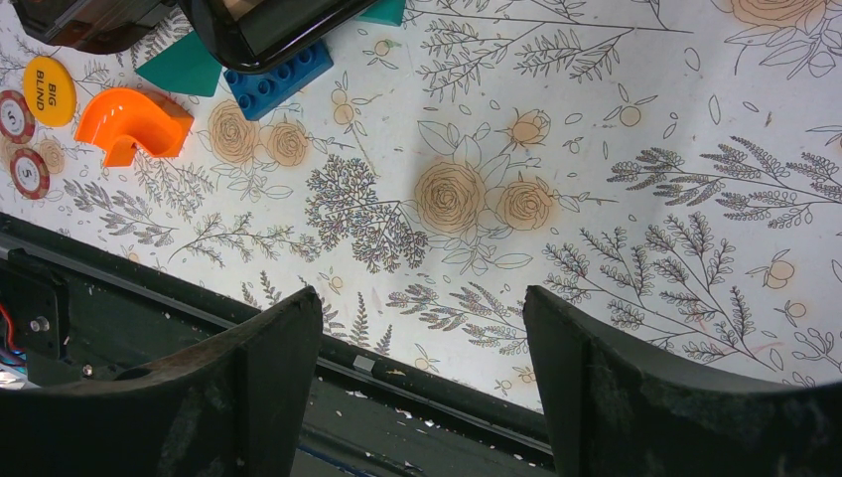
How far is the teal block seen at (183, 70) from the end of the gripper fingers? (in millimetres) The gap is 212 millimetres.
